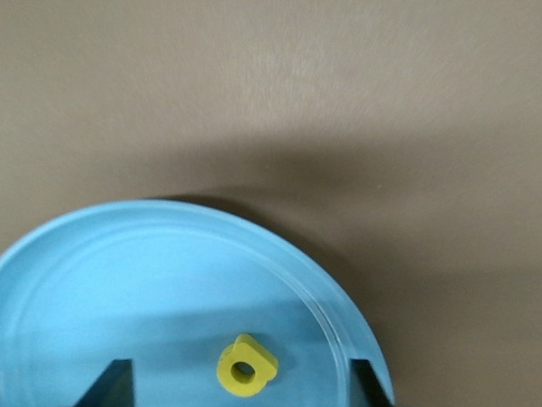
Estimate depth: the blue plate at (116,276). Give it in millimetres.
190 millimetres

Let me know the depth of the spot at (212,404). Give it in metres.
0.201 metres

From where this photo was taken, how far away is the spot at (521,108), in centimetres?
17.2 centimetres

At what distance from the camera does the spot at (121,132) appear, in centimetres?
18.5 centimetres

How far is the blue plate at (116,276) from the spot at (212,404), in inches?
3.1 inches

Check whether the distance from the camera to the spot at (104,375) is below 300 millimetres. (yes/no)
yes

